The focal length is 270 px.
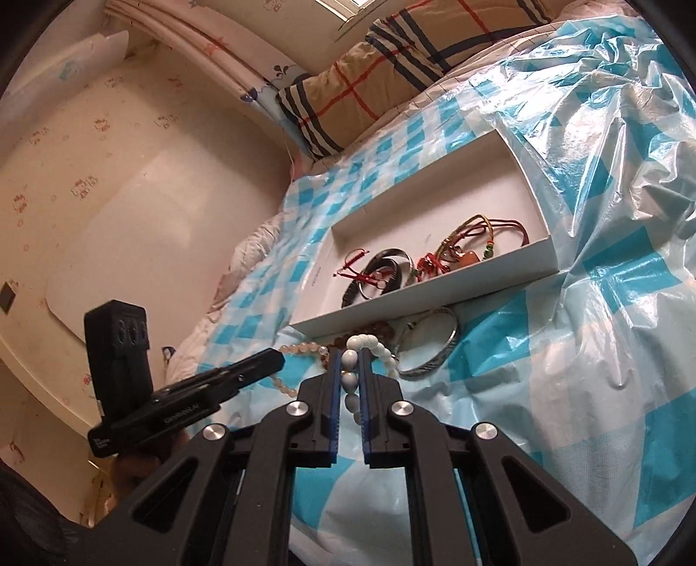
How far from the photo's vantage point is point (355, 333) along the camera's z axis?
27.0 cm

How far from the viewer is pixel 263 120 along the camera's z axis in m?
1.202

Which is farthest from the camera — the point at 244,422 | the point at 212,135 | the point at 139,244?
the point at 212,135

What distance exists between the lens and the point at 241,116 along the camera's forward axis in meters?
1.183

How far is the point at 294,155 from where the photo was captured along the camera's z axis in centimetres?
115.1

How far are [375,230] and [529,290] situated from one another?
25.9cm

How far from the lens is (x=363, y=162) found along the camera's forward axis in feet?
2.419

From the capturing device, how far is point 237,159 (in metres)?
1.120

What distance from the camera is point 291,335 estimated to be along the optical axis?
362 millimetres

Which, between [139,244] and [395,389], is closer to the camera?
[395,389]

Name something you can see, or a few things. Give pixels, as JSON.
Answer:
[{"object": "white bead bracelet", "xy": [350, 383]}]

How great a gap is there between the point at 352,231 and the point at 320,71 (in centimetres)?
102.5

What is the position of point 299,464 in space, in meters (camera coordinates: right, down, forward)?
(-0.015, 0.053, 0.069)

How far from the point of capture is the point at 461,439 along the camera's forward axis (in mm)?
70

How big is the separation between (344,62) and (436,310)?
107.9cm

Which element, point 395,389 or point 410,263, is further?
point 410,263

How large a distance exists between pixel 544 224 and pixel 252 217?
116.3 centimetres

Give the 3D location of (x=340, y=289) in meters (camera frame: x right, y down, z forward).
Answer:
(-0.013, -0.004, 0.361)
